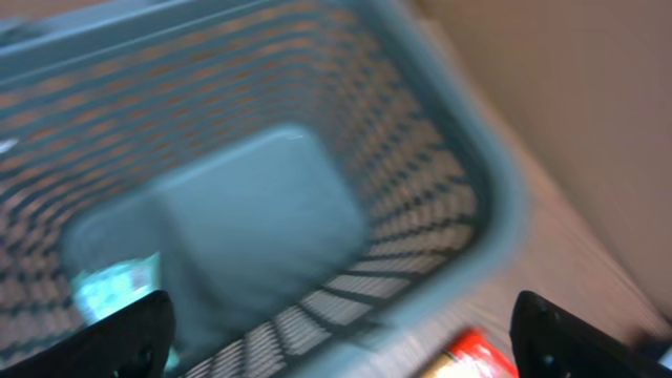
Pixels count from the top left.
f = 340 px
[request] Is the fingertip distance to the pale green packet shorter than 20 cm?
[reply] nope
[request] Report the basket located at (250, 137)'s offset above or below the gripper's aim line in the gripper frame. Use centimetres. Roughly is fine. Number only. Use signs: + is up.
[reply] -8
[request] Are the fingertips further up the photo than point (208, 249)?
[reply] nope
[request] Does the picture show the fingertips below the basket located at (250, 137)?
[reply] yep
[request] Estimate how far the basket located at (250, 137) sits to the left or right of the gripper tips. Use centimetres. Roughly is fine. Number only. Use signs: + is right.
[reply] -12
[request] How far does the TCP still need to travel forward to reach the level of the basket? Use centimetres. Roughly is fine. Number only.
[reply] 40
